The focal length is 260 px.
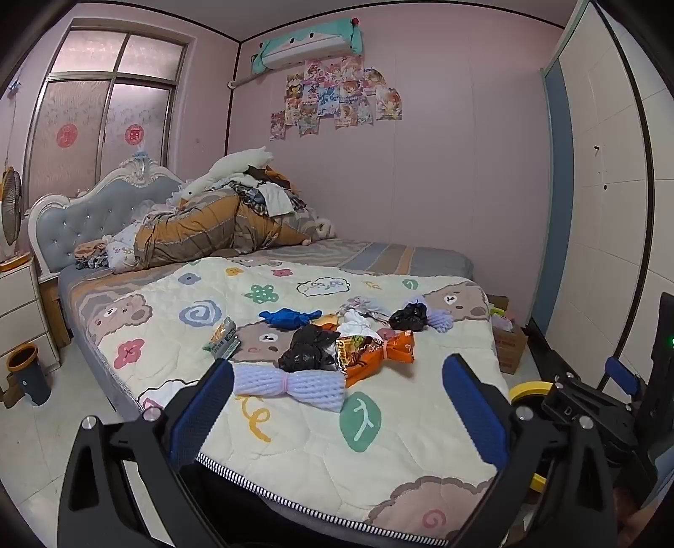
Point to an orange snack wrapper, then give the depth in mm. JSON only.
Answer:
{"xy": [375, 352], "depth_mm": 382}

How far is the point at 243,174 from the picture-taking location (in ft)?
5.164

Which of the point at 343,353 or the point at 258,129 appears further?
the point at 258,129

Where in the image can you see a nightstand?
(21, 312)

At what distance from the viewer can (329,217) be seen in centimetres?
207.4

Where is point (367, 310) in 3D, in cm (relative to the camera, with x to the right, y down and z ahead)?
(6.8, 5.3, 58.7)

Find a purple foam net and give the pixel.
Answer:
[291,385]

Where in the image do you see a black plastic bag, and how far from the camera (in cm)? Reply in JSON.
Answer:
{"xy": [308, 350], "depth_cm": 37.3}

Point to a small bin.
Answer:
(28, 373)

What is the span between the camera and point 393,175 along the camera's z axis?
1.766 m

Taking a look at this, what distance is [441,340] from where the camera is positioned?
48.8cm

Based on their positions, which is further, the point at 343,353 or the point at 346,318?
the point at 346,318

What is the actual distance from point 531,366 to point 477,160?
1443 millimetres

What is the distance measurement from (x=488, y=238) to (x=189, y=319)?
6.022 ft

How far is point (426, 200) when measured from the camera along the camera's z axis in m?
1.725

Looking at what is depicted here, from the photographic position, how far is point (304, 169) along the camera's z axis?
2.038m

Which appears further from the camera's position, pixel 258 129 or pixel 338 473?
pixel 258 129

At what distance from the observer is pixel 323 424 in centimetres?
27.9

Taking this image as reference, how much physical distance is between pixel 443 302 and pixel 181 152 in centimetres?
246.8

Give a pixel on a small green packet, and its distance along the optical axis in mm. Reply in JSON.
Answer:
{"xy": [223, 337], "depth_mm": 406}

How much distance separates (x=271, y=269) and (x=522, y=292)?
1.764m

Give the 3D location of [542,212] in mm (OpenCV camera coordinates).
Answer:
(1466, -529, 1358)

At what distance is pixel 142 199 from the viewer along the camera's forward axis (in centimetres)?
149.2
